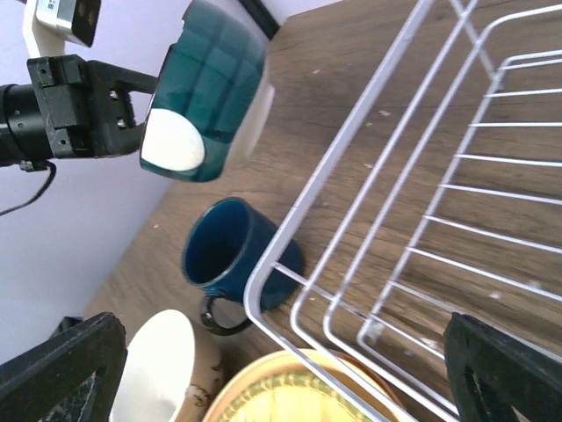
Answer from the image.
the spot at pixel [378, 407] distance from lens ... 20.2 centimetres.
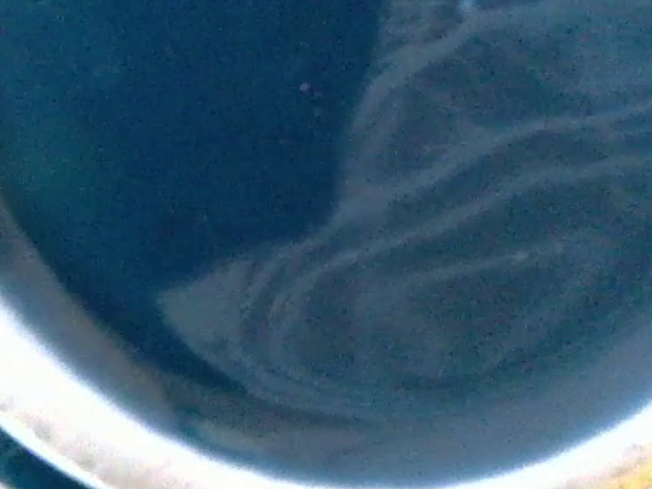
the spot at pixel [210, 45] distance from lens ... 4.8 centimetres.
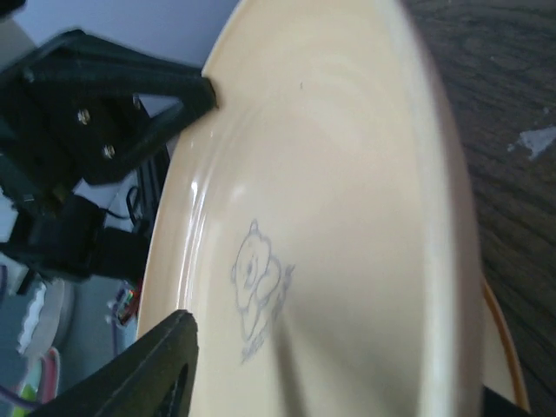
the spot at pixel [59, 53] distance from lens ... 16.0 centimetres.
